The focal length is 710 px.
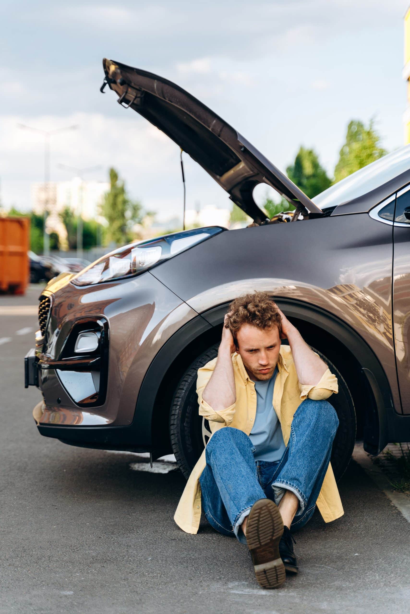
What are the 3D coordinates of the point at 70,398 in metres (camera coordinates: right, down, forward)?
(-0.62, 0.43, 3.31)

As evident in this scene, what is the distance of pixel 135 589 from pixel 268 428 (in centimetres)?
89

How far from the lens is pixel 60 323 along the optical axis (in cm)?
337

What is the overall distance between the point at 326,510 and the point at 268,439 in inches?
15.0

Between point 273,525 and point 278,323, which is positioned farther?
point 278,323

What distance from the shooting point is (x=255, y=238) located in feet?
10.6

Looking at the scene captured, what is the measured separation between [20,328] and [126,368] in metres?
10.0

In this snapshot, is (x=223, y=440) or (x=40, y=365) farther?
(x=40, y=365)

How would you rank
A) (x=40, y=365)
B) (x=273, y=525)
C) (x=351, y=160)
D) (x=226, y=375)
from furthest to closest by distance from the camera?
(x=351, y=160), (x=40, y=365), (x=226, y=375), (x=273, y=525)

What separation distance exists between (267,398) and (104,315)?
0.83m

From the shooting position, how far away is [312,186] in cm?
2875

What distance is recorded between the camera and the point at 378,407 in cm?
314

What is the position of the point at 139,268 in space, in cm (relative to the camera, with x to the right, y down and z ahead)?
(-30, -18, 330)

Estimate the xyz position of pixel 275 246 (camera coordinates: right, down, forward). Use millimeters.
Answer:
(318, -272, 3195)

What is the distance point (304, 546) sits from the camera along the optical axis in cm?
290

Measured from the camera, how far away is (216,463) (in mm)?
2729

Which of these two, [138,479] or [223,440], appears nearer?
[223,440]

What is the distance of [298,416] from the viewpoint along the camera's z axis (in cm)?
287

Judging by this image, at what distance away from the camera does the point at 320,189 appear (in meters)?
27.7

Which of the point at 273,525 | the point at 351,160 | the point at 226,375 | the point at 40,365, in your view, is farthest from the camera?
the point at 351,160

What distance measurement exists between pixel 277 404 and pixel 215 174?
1396 millimetres

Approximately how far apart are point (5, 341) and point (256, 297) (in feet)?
27.8

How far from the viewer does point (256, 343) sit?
2.90m
